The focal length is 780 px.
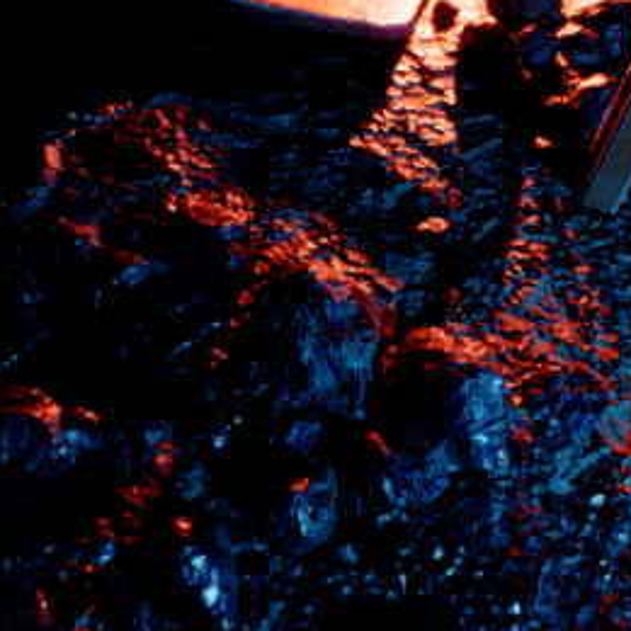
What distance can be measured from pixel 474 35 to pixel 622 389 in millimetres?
1357

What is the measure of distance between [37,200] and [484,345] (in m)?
1.16

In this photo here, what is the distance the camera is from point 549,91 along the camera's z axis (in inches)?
101

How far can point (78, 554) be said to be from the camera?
5.08 ft

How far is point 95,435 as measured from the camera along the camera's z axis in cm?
162

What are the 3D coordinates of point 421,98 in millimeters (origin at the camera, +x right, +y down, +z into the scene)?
(350, -706, 2443)

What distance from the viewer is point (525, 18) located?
2.92 metres

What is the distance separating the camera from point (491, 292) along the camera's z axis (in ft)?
6.66

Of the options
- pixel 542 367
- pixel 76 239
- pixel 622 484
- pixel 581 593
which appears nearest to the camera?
pixel 581 593

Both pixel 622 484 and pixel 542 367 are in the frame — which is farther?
pixel 542 367

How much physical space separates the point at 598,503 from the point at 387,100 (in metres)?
1.38

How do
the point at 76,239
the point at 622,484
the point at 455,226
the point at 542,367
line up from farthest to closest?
the point at 455,226 → the point at 76,239 → the point at 542,367 → the point at 622,484

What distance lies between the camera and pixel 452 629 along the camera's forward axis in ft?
4.79

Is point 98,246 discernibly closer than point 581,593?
No

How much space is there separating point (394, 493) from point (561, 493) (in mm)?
375

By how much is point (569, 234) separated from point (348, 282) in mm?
746

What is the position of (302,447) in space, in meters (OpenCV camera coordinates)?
(-0.02, 0.28, 1.73)

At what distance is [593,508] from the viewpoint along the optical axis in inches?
65.0

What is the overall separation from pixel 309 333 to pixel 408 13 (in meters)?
1.40

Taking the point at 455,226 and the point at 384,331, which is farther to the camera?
the point at 455,226

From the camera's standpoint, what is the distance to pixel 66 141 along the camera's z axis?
2.12 m

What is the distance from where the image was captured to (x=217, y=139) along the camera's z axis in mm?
2216

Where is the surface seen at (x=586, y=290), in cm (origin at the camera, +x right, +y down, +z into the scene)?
(75, -7, 204)
